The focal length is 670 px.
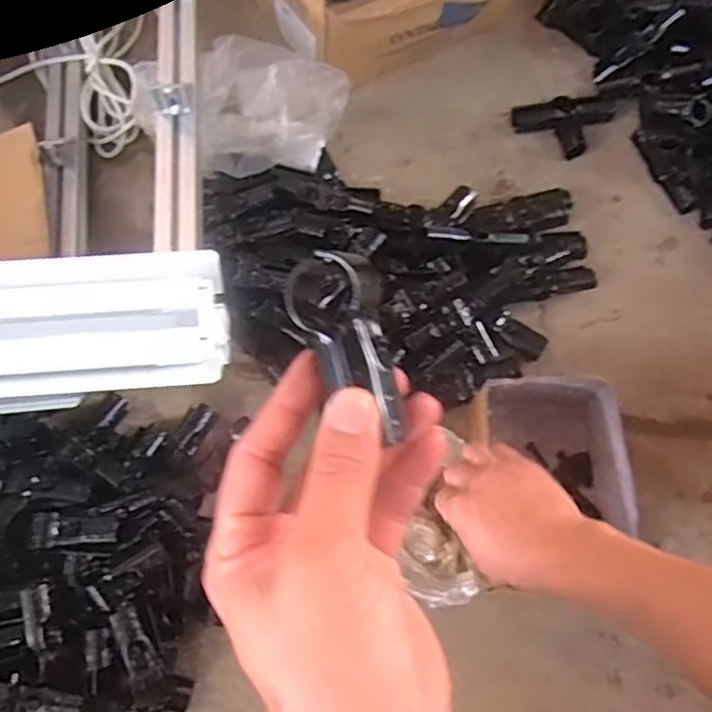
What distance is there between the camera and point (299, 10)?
0.893m

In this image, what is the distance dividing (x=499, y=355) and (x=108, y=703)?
0.529m

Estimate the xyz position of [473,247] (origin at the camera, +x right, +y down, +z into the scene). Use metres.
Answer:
(0.135, -0.124, 0.774)

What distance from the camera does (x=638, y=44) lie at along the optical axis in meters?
0.923

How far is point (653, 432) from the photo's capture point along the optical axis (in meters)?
0.747

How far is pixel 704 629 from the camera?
1.261ft

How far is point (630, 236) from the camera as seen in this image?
0.858 meters

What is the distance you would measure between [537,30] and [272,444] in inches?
37.61

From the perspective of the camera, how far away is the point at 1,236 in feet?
2.545

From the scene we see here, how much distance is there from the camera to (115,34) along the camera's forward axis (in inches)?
39.40

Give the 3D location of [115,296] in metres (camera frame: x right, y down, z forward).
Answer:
(-0.215, -0.053, 0.603)

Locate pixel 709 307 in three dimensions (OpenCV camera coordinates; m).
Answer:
(0.430, -0.060, 0.820)

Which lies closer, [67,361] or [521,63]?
[67,361]

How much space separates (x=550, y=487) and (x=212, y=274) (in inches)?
13.38

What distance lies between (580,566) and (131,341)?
402 mm

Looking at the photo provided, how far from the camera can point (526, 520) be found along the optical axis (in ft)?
1.625

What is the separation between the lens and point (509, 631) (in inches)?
26.30

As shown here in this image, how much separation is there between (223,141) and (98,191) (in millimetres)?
190

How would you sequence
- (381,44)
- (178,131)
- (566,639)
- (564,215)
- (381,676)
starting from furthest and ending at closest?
1. (381,44)
2. (564,215)
3. (178,131)
4. (566,639)
5. (381,676)

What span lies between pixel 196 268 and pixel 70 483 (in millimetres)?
257

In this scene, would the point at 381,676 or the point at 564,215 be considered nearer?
the point at 381,676

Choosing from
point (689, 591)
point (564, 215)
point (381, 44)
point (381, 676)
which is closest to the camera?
point (381, 676)

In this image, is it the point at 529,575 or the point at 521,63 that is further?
the point at 521,63
